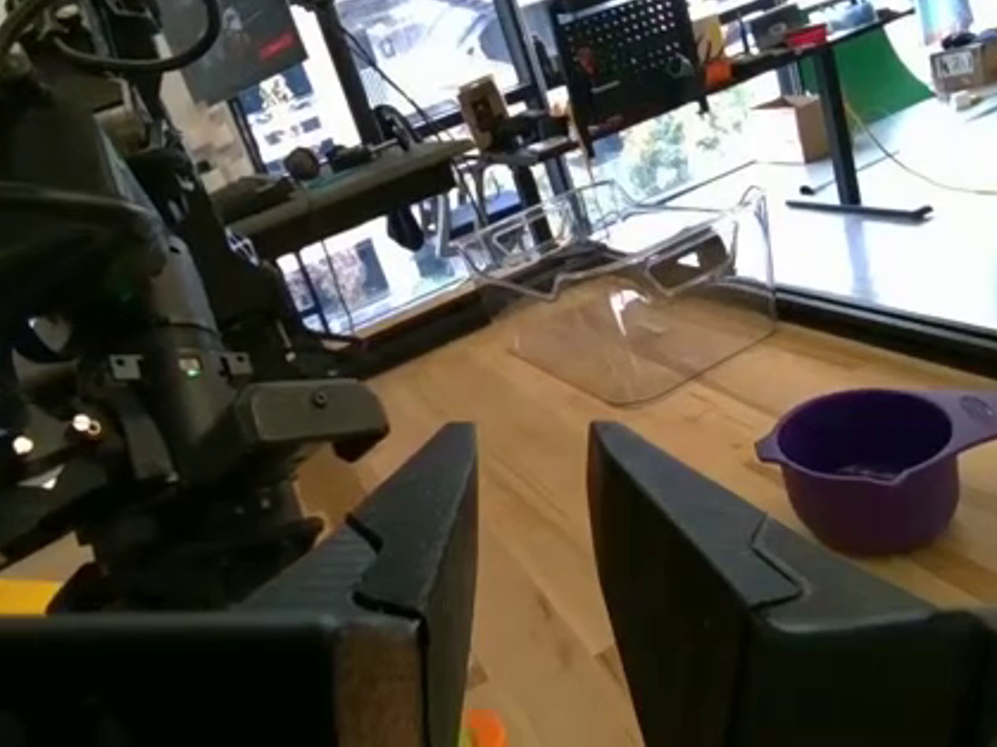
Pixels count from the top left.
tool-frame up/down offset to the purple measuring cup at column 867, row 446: 5.1 in down
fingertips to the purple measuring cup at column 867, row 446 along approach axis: 8.9 in
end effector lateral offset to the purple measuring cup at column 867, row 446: 7.0 in right
